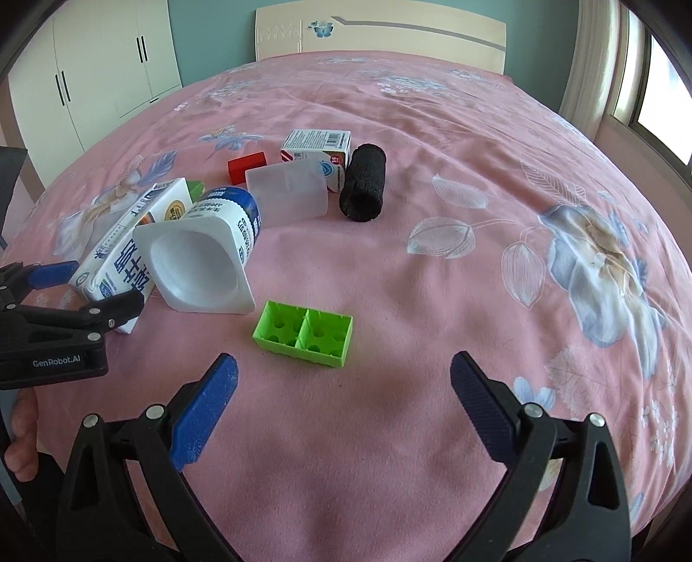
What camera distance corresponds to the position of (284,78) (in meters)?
0.653

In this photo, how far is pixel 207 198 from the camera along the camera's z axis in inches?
5.41

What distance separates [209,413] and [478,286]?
15.7 cm

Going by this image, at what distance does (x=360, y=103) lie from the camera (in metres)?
0.402

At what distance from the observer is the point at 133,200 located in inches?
9.11

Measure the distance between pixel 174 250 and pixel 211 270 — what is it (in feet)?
0.079

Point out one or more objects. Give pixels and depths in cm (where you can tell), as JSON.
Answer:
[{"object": "tipped white yogurt cup", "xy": [207, 259], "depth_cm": 12.6}, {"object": "green block", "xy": [305, 333], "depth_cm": 12.1}, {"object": "window", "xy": [657, 108]}, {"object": "black roll", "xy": [363, 182], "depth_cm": 18.1}, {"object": "floral pink bedspread", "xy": [475, 259], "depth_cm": 16.3}, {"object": "small white box", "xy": [318, 149], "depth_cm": 19.4}]

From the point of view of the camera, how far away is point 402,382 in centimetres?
11.9

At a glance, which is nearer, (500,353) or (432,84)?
(500,353)

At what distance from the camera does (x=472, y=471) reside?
87 mm

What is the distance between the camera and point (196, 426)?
0.225ft

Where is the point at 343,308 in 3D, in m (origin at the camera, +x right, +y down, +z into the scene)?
(0.000, 0.014, 0.149)

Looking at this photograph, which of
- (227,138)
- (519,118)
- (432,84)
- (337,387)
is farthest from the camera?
(432,84)

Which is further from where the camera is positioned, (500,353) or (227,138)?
(227,138)

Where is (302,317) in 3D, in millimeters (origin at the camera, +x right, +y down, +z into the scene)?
(-19, 16, 124)

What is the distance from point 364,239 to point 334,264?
0.098 ft

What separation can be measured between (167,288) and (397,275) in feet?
0.457

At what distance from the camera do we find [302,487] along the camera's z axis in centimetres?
9.0
